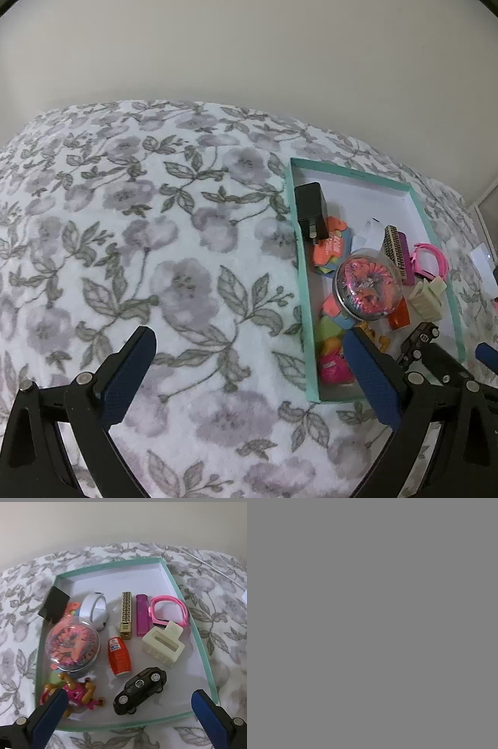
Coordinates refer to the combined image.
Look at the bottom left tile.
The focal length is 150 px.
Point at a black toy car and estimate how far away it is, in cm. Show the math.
Position in the image: (140, 689)
Endpoints: (114, 710), (164, 670)
Size in pixels = √((164 − 114)² + (710 − 670)²) = 64 px
Physical size ≈ 7.2 cm
Distance = focal length × physical size ÷ size in pixels = 150 × 7.2 ÷ 64 = 16.9 cm
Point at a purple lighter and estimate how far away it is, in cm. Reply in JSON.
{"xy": [141, 614], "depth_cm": 22.8}
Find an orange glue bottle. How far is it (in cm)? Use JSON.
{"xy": [119, 657], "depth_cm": 18.7}
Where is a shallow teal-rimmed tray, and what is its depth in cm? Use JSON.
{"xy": [203, 650], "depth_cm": 17.8}
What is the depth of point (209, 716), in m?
0.077
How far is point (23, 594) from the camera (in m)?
0.303
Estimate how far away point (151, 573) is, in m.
0.287
